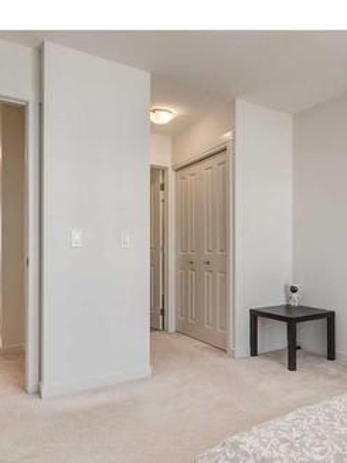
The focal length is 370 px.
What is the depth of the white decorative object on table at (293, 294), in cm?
345.5
